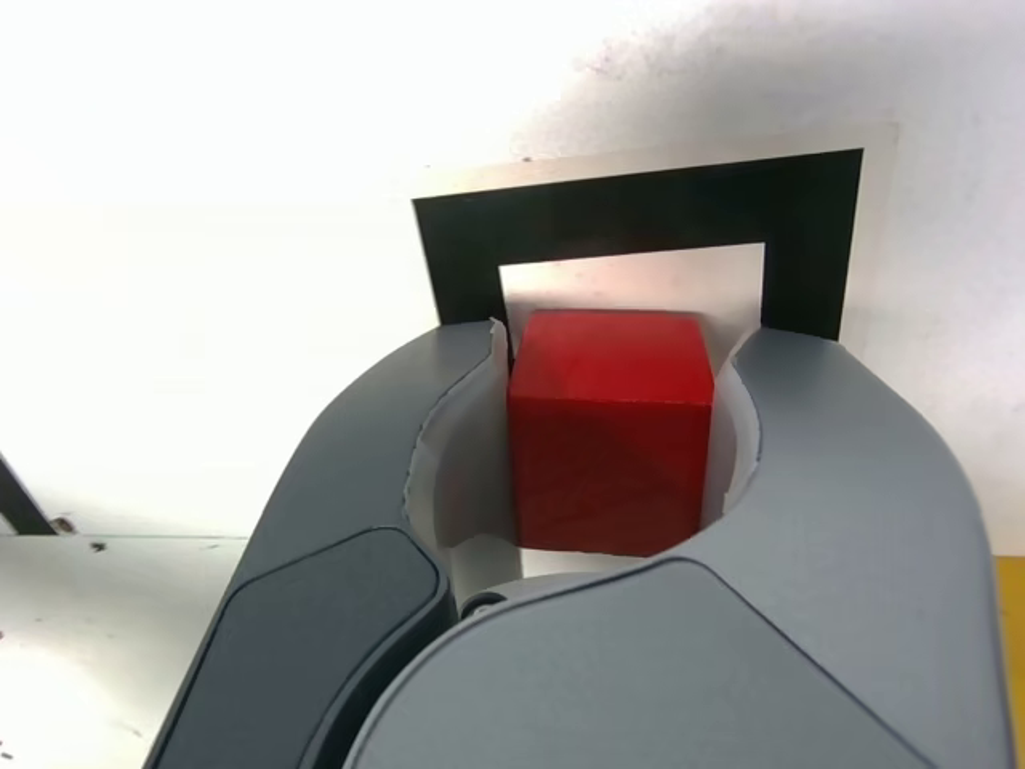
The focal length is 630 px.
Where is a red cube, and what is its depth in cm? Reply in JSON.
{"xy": [610, 388], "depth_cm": 11.9}
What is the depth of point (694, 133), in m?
0.130
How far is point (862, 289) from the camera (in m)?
0.141
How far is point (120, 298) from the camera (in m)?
0.174
